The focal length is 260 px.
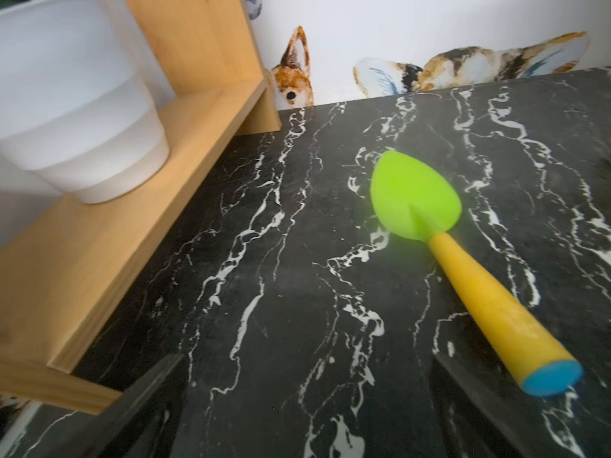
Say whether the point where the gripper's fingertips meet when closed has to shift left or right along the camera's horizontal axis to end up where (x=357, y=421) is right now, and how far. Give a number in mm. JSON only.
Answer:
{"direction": "right", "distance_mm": 28}

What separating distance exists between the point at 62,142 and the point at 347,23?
0.365 m

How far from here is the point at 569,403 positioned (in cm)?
13.0

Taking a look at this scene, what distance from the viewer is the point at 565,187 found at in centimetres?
20.8

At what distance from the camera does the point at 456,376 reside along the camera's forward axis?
80mm

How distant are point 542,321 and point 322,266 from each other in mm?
146

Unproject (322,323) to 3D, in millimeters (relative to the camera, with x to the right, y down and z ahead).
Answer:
(12, 64, 186)

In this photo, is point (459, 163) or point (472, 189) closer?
point (472, 189)

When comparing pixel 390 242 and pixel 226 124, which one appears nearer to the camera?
pixel 390 242

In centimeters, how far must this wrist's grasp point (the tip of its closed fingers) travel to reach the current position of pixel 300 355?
8.6

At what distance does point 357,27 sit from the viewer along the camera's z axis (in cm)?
35.9

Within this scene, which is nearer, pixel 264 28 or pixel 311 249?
pixel 311 249

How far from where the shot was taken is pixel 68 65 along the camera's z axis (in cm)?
15.0

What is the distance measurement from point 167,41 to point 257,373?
0.380m

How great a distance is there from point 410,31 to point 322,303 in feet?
1.213

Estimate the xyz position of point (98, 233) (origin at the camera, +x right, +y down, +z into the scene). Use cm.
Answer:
(-15.0, 0.3, 18.8)

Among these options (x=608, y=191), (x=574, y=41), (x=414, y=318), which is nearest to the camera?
(x=414, y=318)

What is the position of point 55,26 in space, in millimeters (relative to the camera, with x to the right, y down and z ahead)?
(-138, -105, 140)

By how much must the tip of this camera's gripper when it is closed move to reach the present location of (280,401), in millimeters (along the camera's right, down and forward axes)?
(-17, 52, 65)

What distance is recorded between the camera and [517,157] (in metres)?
0.242

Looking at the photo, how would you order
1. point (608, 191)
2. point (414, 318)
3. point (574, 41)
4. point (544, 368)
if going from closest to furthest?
1. point (544, 368)
2. point (414, 318)
3. point (608, 191)
4. point (574, 41)

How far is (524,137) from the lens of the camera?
0.845ft

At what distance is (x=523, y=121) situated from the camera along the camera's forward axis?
27.3 centimetres

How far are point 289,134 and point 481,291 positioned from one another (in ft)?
1.014

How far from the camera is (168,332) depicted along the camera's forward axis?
0.212m

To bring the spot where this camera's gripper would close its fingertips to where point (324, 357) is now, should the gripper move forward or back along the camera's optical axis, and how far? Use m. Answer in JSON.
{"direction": "forward", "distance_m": 0.075}

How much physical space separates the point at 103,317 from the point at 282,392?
0.373ft
